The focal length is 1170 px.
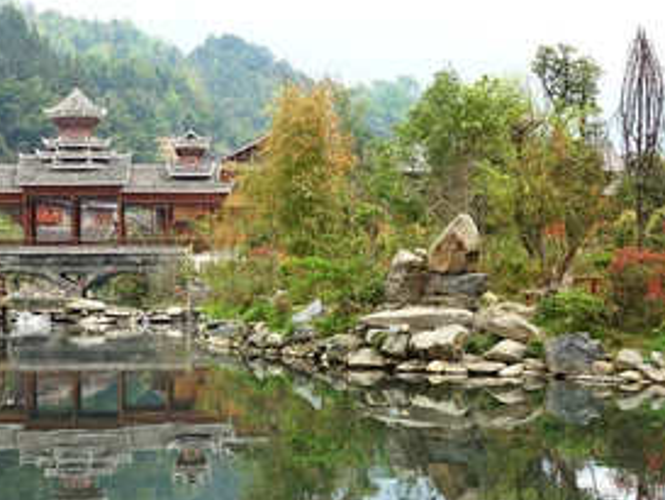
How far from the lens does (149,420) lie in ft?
49.3

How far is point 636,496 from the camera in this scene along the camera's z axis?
31.3 feet

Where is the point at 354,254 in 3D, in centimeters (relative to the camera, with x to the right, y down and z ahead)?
(46, 11, 2543)

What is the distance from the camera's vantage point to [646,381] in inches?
696

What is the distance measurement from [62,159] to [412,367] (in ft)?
95.8

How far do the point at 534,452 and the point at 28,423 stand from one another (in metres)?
6.38

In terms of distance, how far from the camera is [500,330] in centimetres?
1968

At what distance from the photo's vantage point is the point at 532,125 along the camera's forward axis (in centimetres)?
2536

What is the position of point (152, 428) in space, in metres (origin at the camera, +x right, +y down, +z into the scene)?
(-2.23, 2.20, 14.30)

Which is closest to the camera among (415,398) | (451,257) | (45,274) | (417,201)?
(415,398)

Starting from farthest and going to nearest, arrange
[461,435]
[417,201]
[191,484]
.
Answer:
1. [417,201]
2. [461,435]
3. [191,484]

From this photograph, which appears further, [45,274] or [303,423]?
[45,274]

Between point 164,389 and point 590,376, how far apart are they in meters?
6.56

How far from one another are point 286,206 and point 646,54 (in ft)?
29.3

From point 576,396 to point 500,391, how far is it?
3.98 ft

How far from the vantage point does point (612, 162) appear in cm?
3944

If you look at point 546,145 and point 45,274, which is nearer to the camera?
point 546,145

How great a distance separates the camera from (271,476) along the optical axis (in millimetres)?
10529

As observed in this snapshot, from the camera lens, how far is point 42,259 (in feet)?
139

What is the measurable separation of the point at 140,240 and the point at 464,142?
15.7 meters

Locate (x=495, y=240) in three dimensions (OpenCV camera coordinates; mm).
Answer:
(3503, -200, 25952)

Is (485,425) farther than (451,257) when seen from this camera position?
No

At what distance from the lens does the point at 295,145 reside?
27.6 meters
